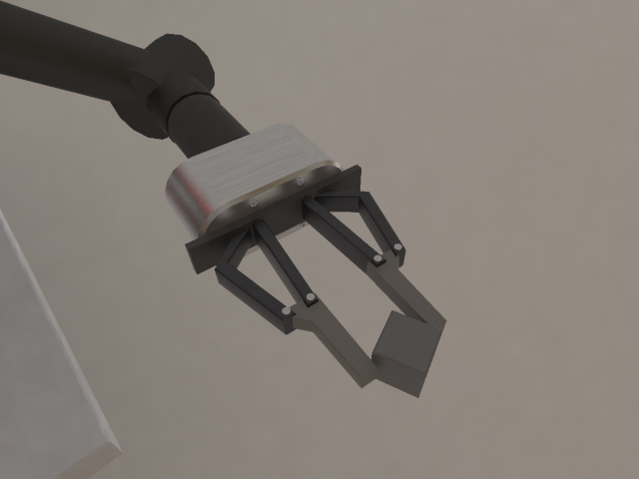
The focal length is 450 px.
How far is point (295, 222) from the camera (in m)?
0.297
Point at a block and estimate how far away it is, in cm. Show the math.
Position in the image: (405, 352)
Endpoints: (391, 385), (417, 320)
Size in pixels = √((417 − 391)² + (385 − 320)²) = 70 px
Actual size ≈ 3.5 cm
Depth = focal length × actual size ÷ size in pixels = 450 × 3.5 ÷ 70 = 22.5 cm
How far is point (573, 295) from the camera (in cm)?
124.1
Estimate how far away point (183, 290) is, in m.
1.288
